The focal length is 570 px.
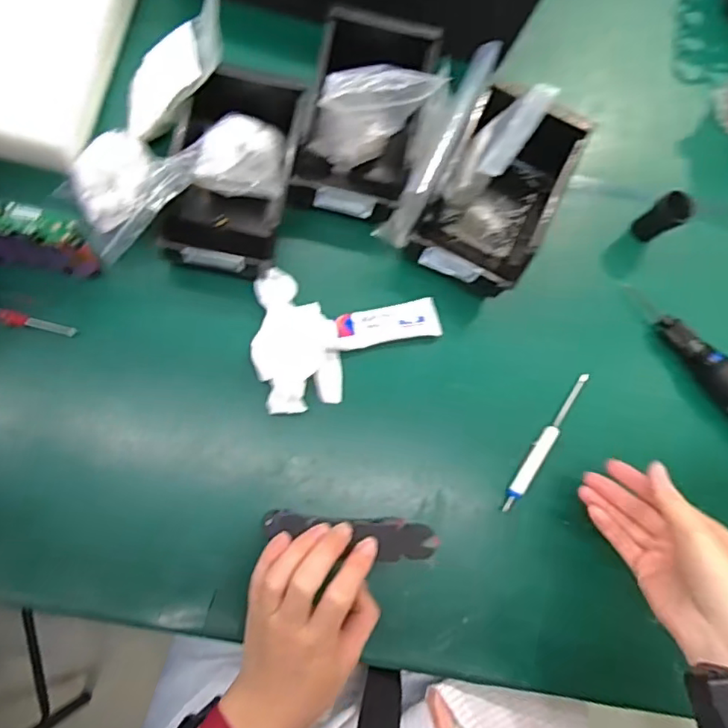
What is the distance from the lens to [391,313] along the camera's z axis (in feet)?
1.765

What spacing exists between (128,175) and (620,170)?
1.658 ft

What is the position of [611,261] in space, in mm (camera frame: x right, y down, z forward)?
(244, -104, 608)

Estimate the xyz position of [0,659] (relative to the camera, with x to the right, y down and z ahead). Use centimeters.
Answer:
(-98.8, 80.2, 145.9)

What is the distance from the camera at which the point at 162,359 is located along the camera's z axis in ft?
1.716

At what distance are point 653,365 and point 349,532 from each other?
1.169 ft

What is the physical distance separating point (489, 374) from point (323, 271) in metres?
0.184

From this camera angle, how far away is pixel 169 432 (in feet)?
1.660

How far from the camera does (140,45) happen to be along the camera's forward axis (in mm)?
566

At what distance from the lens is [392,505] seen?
20.03 inches

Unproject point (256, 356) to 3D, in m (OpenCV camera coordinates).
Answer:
(-0.097, -0.006, 0.500)

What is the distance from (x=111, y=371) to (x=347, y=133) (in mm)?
312

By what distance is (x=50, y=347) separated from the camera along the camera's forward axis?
0.488m

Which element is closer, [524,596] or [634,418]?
[524,596]

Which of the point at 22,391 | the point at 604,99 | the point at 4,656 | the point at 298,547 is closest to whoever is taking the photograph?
the point at 298,547

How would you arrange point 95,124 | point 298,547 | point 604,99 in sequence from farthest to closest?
point 604,99 > point 95,124 > point 298,547

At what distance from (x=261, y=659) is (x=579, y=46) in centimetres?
69.9

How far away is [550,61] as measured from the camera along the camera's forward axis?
66.0 cm

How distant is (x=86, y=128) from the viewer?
51.9cm

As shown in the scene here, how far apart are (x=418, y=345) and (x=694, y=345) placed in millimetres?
257

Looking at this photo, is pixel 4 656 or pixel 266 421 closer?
pixel 266 421

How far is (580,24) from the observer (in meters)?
0.674
